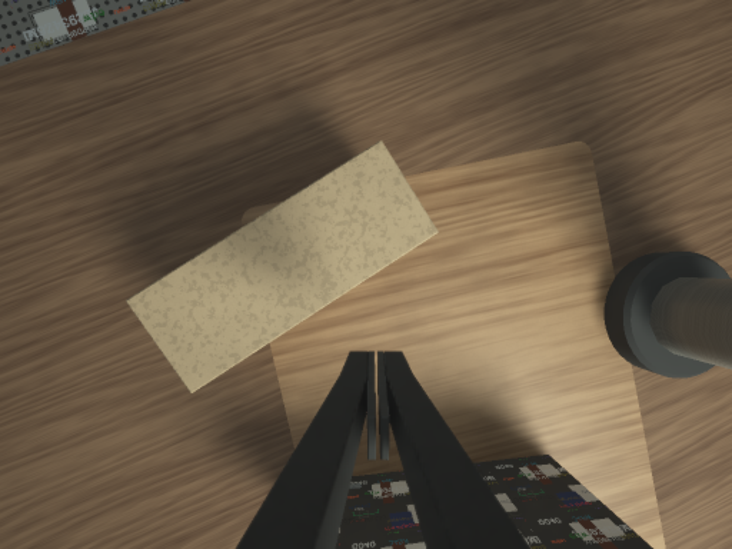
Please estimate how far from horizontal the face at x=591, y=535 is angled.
90 deg
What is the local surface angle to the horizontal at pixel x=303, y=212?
0 deg
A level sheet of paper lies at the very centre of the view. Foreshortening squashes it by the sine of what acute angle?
85 deg
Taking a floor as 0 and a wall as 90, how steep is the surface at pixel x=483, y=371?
0 deg
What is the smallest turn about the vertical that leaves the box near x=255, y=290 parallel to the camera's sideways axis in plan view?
33 deg
